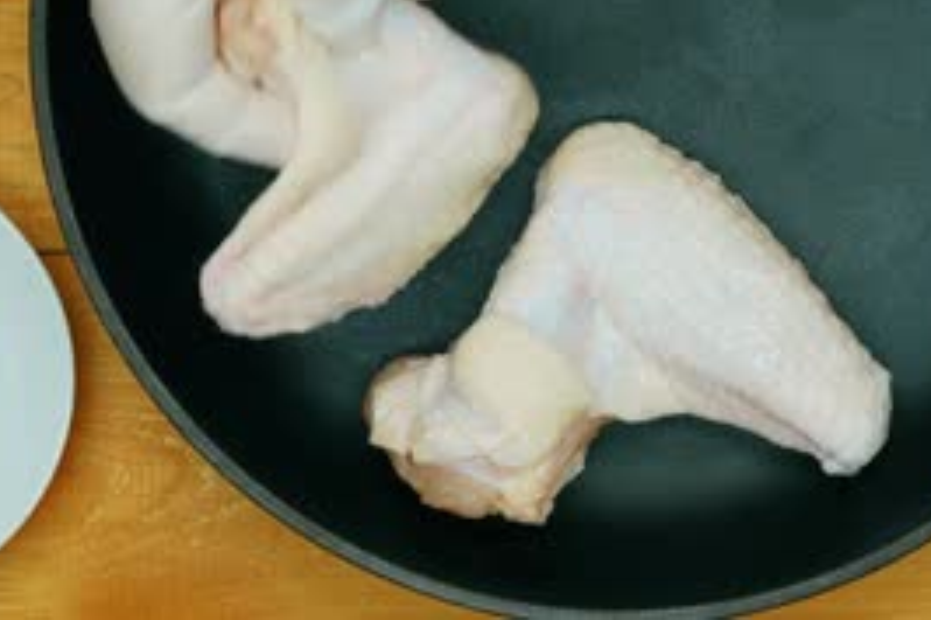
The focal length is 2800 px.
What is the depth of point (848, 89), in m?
0.674
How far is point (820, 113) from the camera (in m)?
0.673
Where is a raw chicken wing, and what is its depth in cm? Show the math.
Pixel: (624, 341)
Endpoints: (365, 411), (820, 292)
Size in pixels = sqrt((820 - 365)**2 + (411 - 292)**2) = 470 px
True size ~ 10.8 cm
Depth = focal length * true size / size in pixels = 2800 * 10.8 / 470 = 64.3 cm
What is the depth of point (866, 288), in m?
0.677
